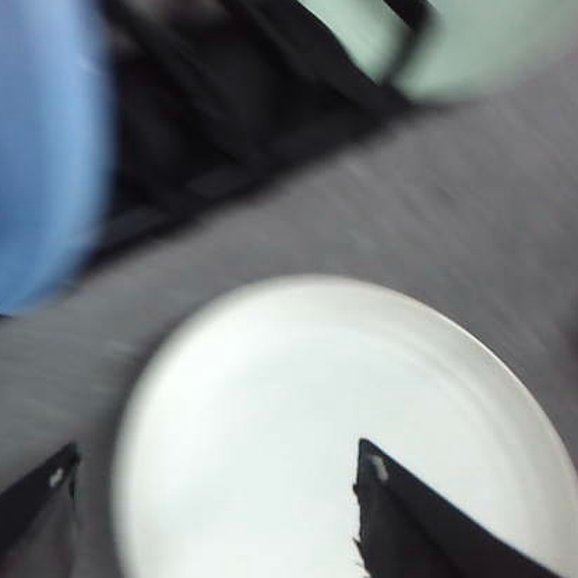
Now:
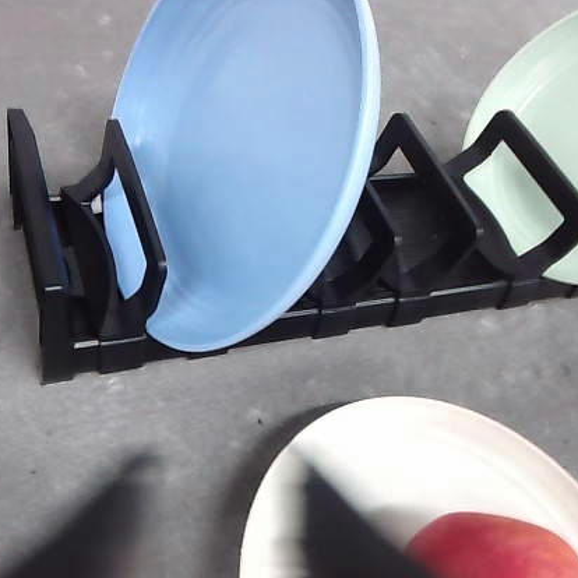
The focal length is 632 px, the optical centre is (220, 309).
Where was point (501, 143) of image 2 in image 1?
out of view
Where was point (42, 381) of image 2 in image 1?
out of view
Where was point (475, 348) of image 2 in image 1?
[344, 199]
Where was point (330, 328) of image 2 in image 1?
[180, 225]
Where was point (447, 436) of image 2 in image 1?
[320, 311]
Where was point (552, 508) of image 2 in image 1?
[438, 355]
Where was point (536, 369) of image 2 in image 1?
[412, 204]
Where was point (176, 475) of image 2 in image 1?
[39, 439]
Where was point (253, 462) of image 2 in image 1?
[121, 400]
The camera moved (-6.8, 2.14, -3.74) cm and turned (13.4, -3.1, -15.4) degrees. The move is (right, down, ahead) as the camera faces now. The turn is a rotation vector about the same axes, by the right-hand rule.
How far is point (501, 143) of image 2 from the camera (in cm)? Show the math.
In image 1: out of view, so can't triangulate
Depth by eye: about 44.9 cm
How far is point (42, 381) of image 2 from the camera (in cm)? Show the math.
In image 1: out of view, so can't triangulate
Depth by eye: about 32.7 cm
